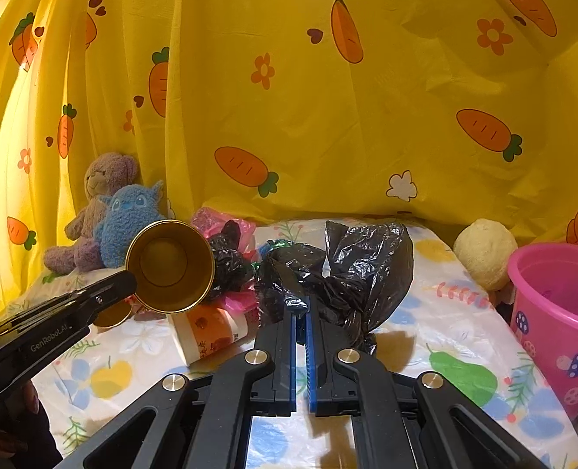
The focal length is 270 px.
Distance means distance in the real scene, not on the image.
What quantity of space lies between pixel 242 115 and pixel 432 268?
1.661 feet

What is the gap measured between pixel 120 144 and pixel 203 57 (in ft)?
1.27

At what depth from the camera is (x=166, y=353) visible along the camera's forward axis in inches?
11.37

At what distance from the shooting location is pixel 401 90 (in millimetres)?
448

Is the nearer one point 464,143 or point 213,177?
point 464,143

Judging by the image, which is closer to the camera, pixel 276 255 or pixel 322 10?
pixel 276 255

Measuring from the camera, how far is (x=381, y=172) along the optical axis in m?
0.47

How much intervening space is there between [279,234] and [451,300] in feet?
1.21

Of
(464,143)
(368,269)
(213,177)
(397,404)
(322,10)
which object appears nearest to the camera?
(397,404)

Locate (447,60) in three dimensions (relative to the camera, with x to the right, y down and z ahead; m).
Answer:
(0.331, -0.374, 0.408)

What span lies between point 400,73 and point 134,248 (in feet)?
1.81

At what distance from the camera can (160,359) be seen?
0.911ft

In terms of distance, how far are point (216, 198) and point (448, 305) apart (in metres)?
0.53

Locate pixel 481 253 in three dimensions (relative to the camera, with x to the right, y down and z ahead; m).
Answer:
(0.350, 0.032, 0.396)

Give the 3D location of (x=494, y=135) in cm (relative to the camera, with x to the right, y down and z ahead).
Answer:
(44.4, -22.1, 42.8)

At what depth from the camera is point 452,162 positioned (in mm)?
484

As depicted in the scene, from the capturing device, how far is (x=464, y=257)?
16.90 inches

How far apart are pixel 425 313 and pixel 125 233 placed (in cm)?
60.9

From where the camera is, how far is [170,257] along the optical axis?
0.21m

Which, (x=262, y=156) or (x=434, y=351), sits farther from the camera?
(x=262, y=156)

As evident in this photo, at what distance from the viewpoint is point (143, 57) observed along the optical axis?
0.48m

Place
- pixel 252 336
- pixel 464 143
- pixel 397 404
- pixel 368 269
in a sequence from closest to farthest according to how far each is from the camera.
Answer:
pixel 397 404
pixel 368 269
pixel 252 336
pixel 464 143

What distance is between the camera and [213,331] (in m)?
0.27
